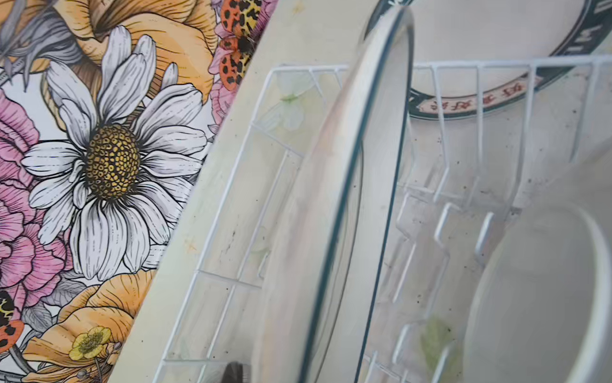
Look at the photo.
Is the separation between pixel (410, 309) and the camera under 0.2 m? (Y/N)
N
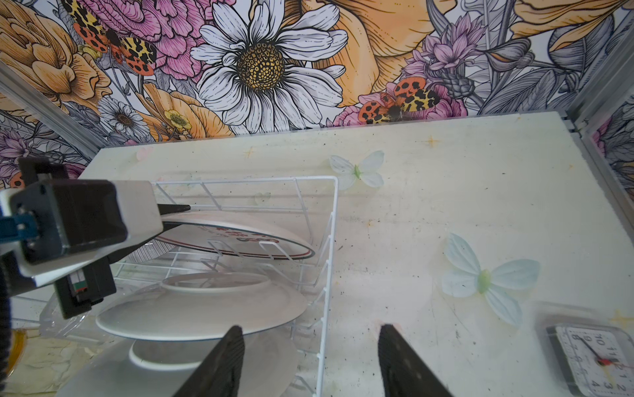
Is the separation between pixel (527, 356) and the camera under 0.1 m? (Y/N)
N
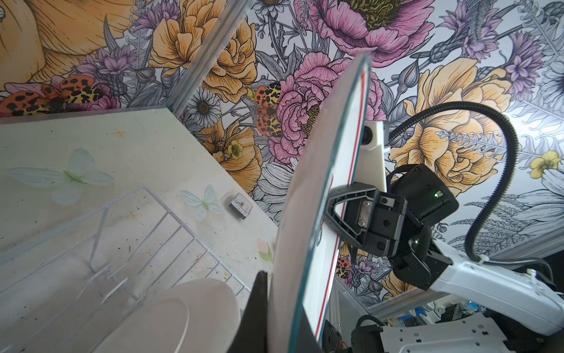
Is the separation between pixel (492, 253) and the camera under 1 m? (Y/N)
Y
